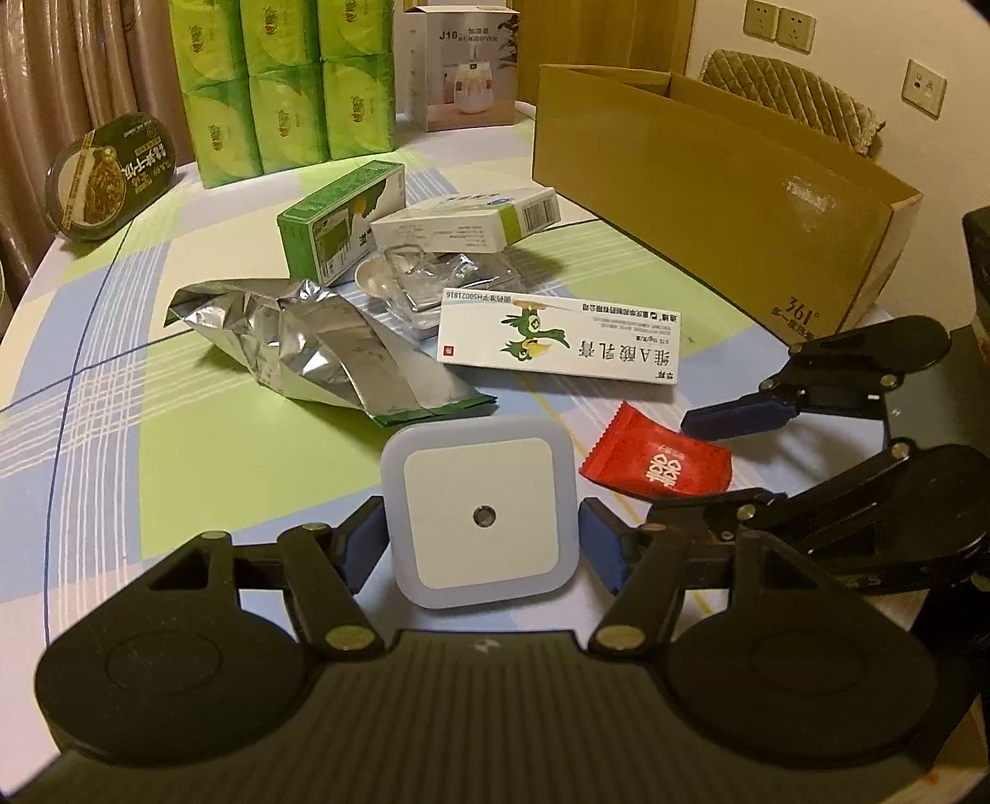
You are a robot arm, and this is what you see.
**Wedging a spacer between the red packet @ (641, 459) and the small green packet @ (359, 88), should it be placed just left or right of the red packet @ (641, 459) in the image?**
left

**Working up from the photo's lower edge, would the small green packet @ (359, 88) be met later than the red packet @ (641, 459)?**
yes

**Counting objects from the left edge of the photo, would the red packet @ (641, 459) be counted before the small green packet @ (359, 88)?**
no

